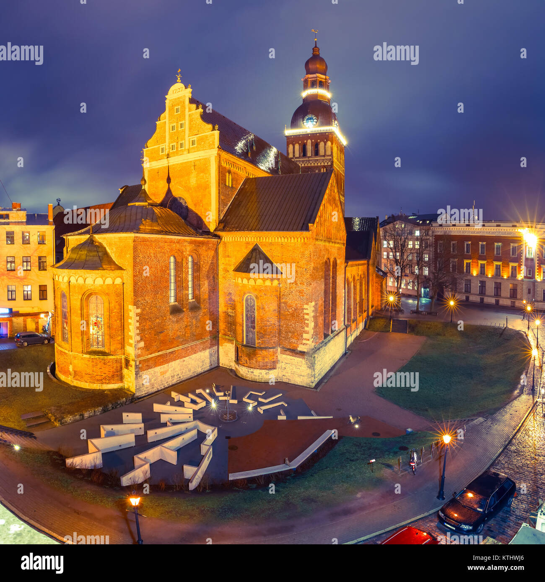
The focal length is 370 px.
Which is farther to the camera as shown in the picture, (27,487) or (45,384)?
(45,384)

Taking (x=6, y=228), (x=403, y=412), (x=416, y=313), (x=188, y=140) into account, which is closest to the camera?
(x=403, y=412)

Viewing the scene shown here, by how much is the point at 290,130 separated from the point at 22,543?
4258 cm

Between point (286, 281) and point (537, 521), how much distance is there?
15.9m

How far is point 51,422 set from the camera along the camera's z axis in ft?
58.0

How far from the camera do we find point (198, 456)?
1554cm

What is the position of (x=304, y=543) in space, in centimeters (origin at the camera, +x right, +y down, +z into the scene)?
(90, 712, 1038)

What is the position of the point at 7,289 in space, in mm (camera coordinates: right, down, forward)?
(-25718, -142, 35688)

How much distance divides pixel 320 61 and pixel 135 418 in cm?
4242

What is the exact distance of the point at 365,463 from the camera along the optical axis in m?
14.7

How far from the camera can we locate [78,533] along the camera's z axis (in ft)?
35.0

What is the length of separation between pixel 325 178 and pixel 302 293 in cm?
812

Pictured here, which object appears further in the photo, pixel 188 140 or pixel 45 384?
pixel 188 140

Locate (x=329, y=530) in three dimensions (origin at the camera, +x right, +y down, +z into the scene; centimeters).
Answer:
(169, 711, 1092)

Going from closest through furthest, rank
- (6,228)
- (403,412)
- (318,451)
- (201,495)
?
(201,495) < (318,451) < (403,412) < (6,228)

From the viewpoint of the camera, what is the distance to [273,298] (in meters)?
23.4

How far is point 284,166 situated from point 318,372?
22.4m

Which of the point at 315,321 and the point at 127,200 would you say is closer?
the point at 315,321

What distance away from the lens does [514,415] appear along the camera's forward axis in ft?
61.9

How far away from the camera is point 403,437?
17.1m

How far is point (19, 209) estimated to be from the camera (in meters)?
37.0

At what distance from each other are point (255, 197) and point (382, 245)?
39.5 m

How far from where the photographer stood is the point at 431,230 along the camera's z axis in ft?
180
